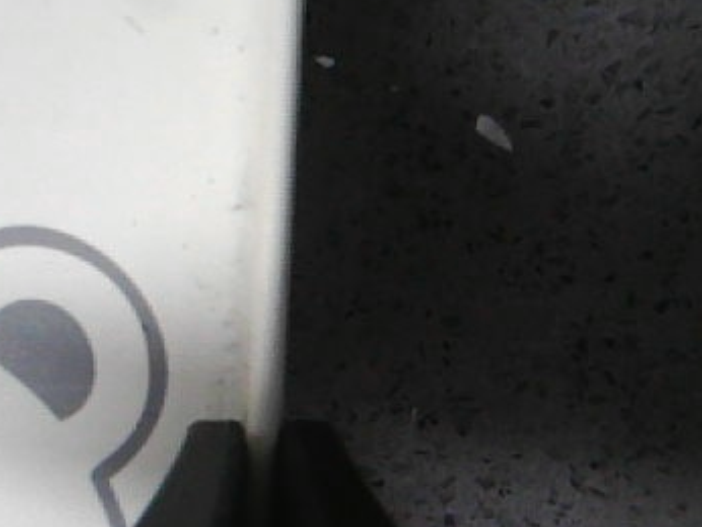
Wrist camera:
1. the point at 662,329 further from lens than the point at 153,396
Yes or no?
Yes.
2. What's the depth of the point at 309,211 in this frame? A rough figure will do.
About 18 centimeters.
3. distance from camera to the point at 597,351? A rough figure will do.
About 17 centimeters.
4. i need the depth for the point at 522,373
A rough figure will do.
About 17 centimeters.
